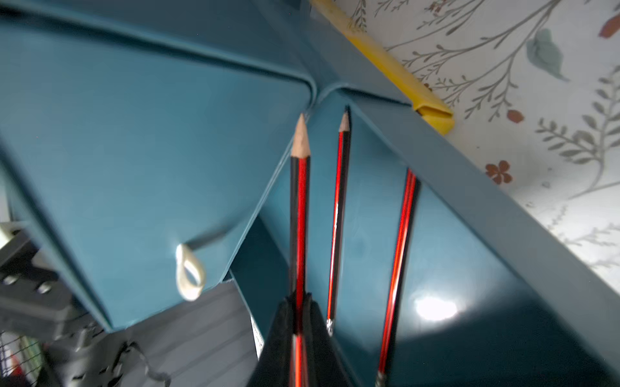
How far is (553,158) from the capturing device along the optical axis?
13.4 centimetres

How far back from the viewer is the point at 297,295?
8.2 cm

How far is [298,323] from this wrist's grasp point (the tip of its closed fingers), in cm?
1.7

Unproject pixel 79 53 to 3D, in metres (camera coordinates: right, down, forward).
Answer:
(-0.039, -0.023, 0.038)

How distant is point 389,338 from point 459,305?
5.8cm

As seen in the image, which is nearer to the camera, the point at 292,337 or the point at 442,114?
the point at 292,337

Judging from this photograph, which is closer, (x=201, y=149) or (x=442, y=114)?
(x=201, y=149)

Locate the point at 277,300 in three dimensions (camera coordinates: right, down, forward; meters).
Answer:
(-0.021, 0.097, 0.202)

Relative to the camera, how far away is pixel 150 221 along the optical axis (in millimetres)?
76

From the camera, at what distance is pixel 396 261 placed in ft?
0.45

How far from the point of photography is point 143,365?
0.21 meters

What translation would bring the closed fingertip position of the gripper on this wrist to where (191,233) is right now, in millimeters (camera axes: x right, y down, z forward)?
(-49, -32, 2)

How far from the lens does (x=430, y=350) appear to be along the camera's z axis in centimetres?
13.5

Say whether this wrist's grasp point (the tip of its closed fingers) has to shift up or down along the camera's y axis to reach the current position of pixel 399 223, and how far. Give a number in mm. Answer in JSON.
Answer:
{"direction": "up", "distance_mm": 32}

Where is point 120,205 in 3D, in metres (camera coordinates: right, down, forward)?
(-0.054, 0.004, 0.065)

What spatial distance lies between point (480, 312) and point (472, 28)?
17.4 centimetres

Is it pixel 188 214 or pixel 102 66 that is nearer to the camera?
pixel 102 66

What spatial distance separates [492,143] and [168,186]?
200mm

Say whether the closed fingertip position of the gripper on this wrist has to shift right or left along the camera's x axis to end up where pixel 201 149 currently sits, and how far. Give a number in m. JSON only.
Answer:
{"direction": "left", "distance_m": 0.031}

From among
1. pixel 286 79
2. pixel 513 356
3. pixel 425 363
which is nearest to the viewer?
pixel 286 79

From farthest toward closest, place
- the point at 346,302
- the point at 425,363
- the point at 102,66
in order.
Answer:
1. the point at 346,302
2. the point at 425,363
3. the point at 102,66

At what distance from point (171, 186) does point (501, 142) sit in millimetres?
201

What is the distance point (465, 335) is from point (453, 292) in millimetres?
23

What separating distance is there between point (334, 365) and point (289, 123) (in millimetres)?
72

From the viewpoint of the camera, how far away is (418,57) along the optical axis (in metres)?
0.18

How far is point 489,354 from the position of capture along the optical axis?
0.11m

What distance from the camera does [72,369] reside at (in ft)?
0.57
